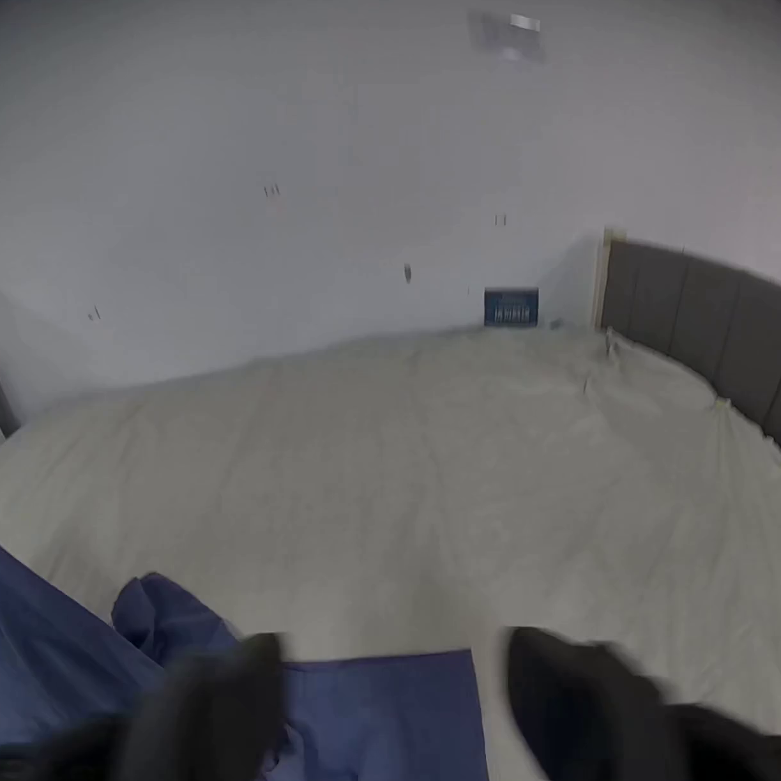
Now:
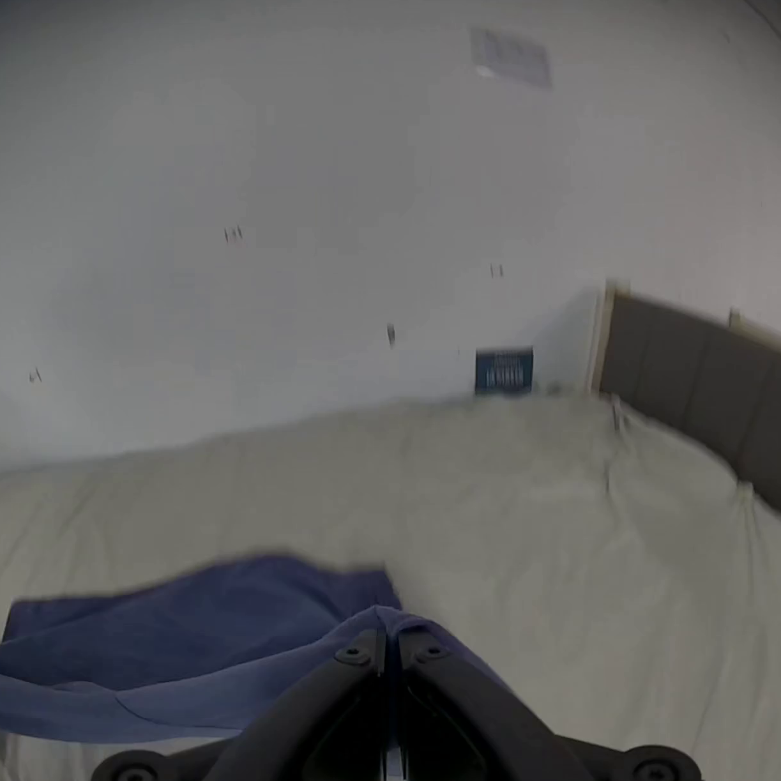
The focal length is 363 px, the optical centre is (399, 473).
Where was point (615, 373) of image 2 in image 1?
[612, 309]
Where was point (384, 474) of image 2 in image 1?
[393, 375]
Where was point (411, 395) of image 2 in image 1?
[426, 328]
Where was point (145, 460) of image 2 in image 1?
[192, 380]
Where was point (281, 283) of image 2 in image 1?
[311, 231]
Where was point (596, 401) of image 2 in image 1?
[593, 334]
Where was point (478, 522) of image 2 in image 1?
[465, 404]
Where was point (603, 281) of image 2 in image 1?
[602, 230]
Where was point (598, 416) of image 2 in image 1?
[592, 342]
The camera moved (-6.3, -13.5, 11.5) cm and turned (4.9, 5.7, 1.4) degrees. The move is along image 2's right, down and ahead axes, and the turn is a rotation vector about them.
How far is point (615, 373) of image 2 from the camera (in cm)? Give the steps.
Same point in image 1: (612, 309)
Lens distortion: too large to triangulate
Depth by eye ≈ 81.5 cm
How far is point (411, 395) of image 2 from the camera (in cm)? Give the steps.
Same point in image 1: (426, 328)
Lens distortion: too large to triangulate
Depth by eye ≈ 91.6 cm
